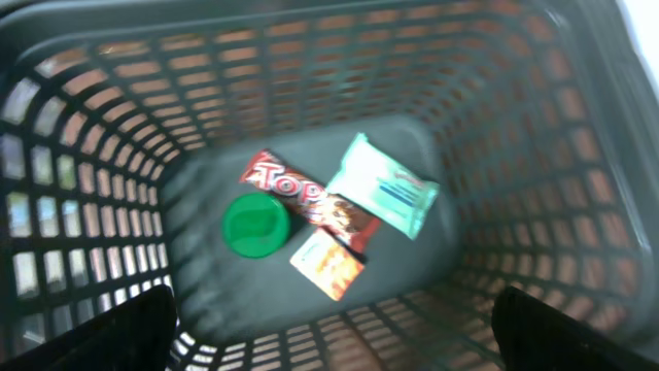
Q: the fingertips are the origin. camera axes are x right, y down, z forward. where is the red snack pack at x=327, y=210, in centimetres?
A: -0.4, -0.3, 31.9
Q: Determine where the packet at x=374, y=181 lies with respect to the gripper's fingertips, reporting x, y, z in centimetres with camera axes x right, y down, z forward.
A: 5.5, -3.9, 33.0
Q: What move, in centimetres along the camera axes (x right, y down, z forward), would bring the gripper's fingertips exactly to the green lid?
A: -7.5, 0.2, 23.6
